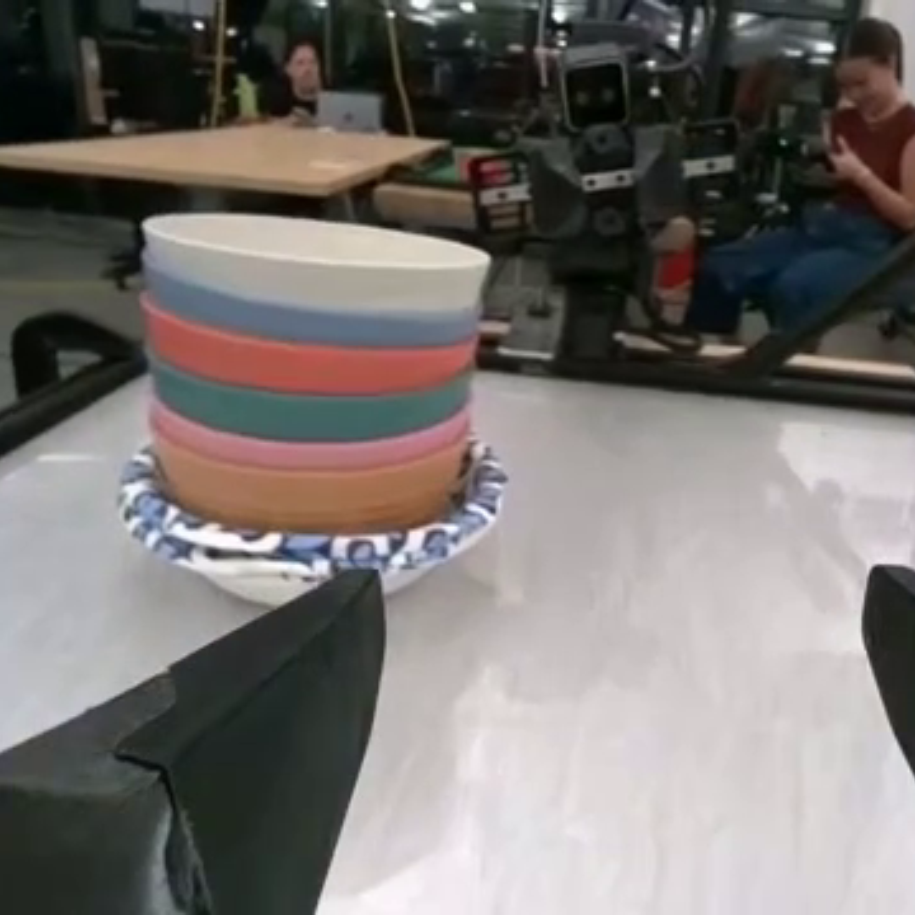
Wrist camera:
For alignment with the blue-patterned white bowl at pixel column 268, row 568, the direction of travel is left.
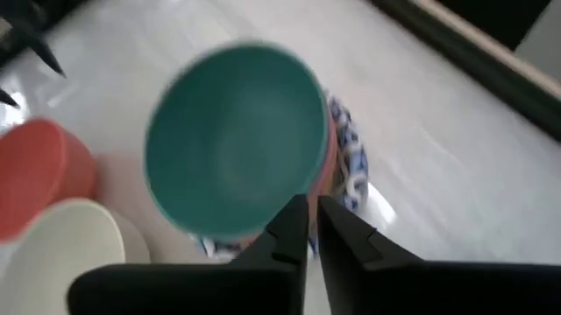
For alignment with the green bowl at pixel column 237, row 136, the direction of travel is left.
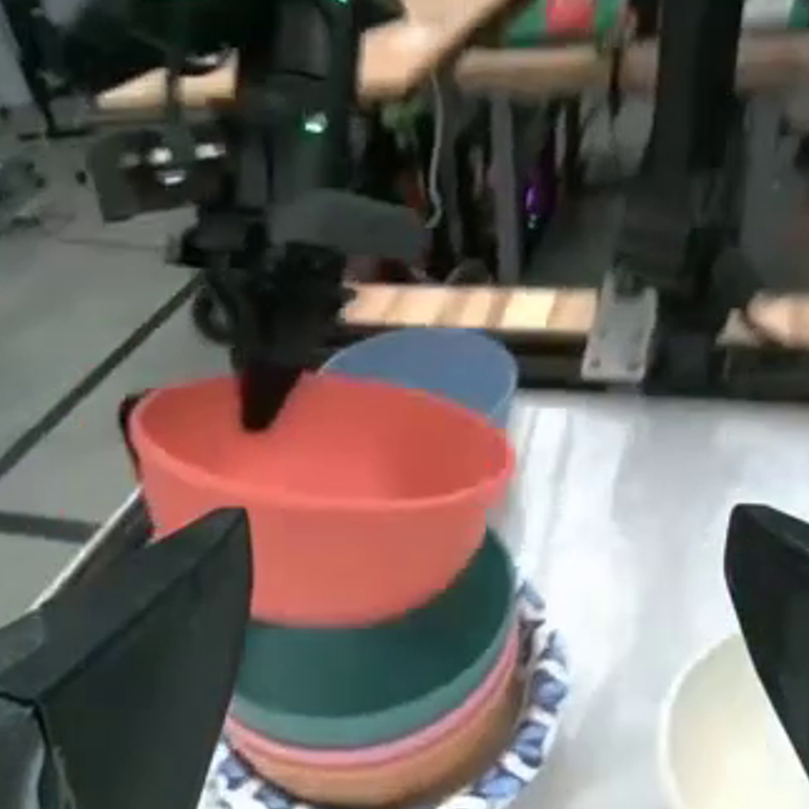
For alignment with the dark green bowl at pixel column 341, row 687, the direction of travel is left.
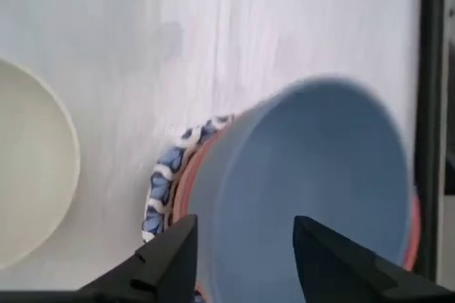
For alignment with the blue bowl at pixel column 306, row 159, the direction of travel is right.
